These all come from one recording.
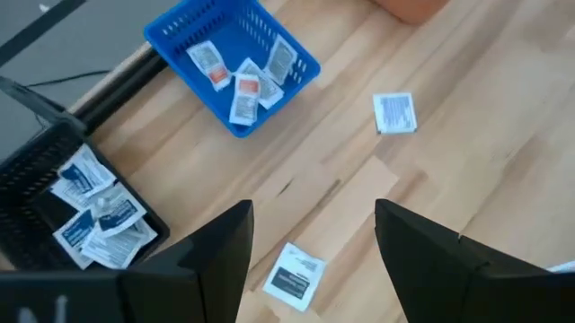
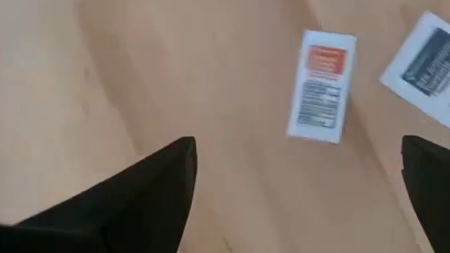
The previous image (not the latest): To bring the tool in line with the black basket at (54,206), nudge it left.
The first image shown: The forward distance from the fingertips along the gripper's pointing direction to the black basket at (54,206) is 17.2 cm.
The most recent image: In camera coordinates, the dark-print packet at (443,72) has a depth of 20.5 cm.
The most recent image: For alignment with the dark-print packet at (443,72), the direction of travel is right.
